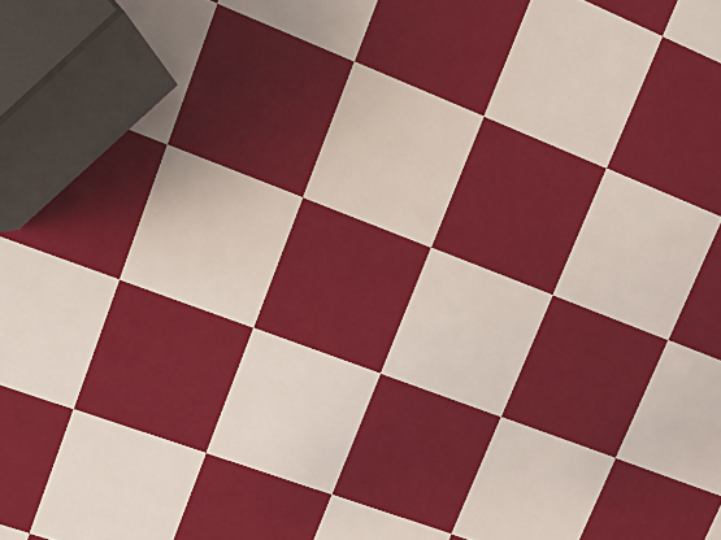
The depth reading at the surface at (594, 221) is 198 millimeters.
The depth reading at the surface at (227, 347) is 186 millimeters.
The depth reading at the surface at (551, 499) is 205 millimeters.
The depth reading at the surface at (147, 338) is 183 millimeters.
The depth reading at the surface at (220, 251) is 183 millimeters.
